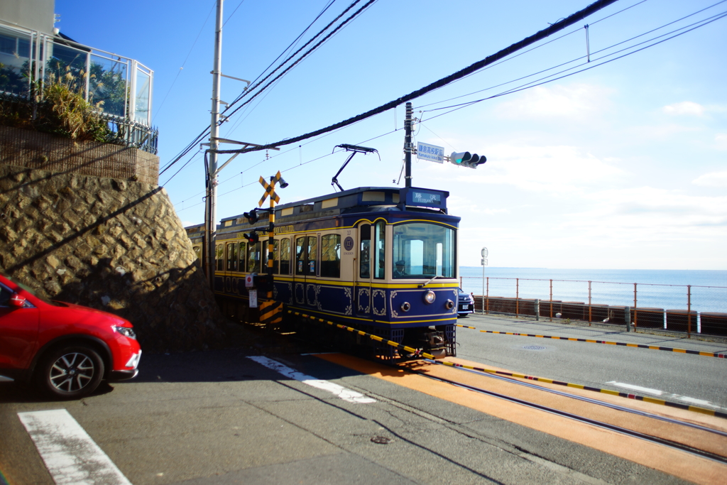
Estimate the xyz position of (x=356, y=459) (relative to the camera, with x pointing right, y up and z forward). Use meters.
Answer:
(-0.08, -2.22, 4.75)

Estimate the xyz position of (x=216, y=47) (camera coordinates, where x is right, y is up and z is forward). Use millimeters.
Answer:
(-4928, 6539, 15617)

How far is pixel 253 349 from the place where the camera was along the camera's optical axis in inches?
423

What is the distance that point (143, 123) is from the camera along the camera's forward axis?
47.3 feet

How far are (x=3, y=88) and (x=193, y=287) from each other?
728cm

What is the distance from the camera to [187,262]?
40.0 ft

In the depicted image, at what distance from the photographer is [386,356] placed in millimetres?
9398

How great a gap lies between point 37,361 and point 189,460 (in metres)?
3.03

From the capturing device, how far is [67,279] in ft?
34.2

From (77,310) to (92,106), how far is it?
8.98 metres

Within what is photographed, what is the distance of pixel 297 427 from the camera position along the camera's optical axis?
565 cm

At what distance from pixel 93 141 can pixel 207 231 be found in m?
4.10

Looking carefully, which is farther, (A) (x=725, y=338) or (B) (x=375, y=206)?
(A) (x=725, y=338)

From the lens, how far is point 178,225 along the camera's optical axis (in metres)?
13.0

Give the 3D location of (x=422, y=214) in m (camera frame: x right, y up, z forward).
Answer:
(1.22, 0.59, 9.65)

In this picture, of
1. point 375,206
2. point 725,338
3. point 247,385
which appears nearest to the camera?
point 247,385

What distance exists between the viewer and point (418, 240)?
9.65 metres

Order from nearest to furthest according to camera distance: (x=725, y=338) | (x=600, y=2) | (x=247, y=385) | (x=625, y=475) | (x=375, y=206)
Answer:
1. (x=625, y=475)
2. (x=600, y=2)
3. (x=247, y=385)
4. (x=375, y=206)
5. (x=725, y=338)

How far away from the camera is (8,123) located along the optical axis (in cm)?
1150

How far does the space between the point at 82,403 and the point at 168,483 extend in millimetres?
2942

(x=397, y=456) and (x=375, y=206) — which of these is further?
(x=375, y=206)

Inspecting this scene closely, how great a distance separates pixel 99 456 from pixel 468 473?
362 centimetres
